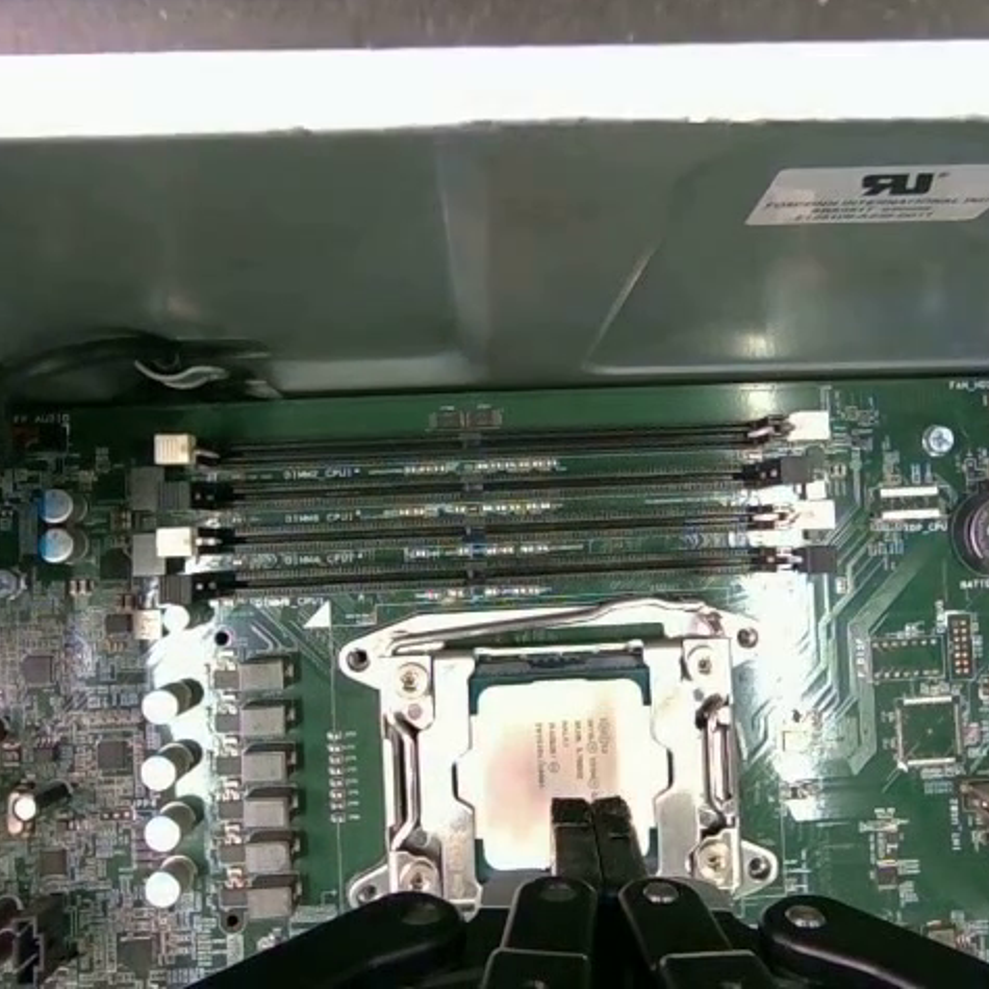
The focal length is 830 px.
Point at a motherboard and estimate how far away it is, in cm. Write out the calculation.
Location: (230, 650)
Opposite edges: (501, 394), (501, 881)
Apparent size = 881 - 394 = 487 px
Real size ≈ 11.4 cm
Distance from the camera = focal length * real size / apparent size = 830 * 11.4 / 487 = 19.4 cm
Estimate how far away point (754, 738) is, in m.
0.201
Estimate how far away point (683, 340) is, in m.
0.169
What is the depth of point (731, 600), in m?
0.202
